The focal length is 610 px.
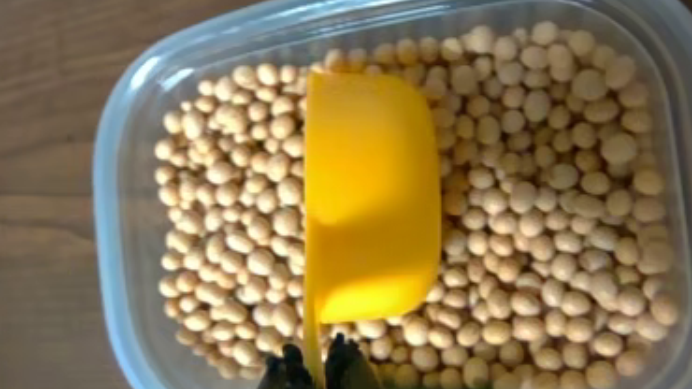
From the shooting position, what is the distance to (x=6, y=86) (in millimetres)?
287

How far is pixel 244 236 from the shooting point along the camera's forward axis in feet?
0.574

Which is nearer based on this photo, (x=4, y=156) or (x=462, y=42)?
(x=462, y=42)

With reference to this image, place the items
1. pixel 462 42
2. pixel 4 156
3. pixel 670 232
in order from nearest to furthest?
pixel 670 232
pixel 462 42
pixel 4 156

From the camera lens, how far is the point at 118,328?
0.171m

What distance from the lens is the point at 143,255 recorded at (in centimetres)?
17.9

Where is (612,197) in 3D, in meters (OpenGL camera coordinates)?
(0.062, -0.001, -0.147)

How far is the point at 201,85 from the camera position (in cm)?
17.4

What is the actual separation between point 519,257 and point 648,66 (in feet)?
0.177

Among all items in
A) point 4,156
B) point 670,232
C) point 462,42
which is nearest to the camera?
point 670,232

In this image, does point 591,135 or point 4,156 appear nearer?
point 591,135

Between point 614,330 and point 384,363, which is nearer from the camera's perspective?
point 614,330

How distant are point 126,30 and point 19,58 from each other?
0.218 ft

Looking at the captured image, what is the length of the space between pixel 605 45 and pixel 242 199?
0.103 meters

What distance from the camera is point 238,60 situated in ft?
0.550

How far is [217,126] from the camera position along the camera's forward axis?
0.181m

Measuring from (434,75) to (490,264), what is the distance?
5.2cm

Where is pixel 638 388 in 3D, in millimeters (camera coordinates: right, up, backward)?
(63, -42, -136)

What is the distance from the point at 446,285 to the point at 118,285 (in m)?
0.093

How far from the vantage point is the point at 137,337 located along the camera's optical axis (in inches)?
6.80

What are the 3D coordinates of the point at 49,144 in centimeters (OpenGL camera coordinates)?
(-14.1, 2.4, -27.7)

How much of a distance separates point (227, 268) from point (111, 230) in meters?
0.036

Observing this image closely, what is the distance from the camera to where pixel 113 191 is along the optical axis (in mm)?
174
